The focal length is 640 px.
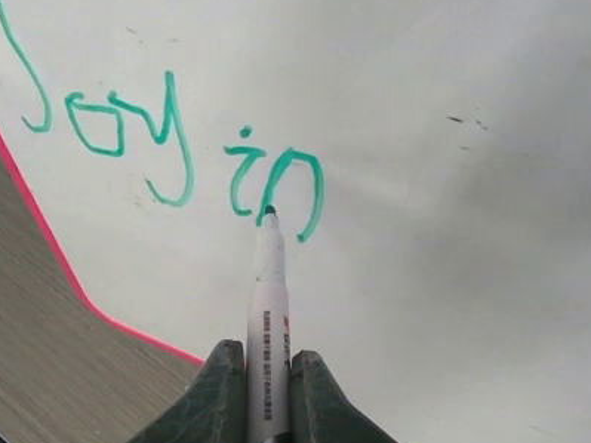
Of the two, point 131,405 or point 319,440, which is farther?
point 131,405

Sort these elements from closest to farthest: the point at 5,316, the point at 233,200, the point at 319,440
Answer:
the point at 319,440 < the point at 233,200 < the point at 5,316

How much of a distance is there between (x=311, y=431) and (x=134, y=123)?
16.5cm

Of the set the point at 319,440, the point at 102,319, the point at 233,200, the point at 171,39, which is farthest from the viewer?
the point at 102,319

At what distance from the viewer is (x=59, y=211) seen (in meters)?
0.307

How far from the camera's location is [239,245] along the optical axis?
25.8 cm

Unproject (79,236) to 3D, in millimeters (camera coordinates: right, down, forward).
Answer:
(-109, 8, 321)

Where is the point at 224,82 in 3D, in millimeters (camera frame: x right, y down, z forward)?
(-21, -41, 194)

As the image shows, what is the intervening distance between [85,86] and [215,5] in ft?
0.248

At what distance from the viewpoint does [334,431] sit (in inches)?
3.63

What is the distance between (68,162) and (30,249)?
197 millimetres

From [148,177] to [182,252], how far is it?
4.7 centimetres

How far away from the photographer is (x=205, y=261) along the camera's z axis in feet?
0.928

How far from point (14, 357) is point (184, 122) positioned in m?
0.311

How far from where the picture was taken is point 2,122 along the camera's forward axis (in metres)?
0.272

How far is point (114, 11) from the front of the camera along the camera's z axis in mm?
194

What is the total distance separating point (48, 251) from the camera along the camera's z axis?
17.22 inches

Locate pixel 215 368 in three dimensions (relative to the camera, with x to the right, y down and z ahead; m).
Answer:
(-0.016, 0.029, 0.125)

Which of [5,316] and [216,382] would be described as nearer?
[216,382]

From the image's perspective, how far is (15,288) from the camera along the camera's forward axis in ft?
1.460

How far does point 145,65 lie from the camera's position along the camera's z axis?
8.06 inches

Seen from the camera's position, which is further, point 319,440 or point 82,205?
point 82,205
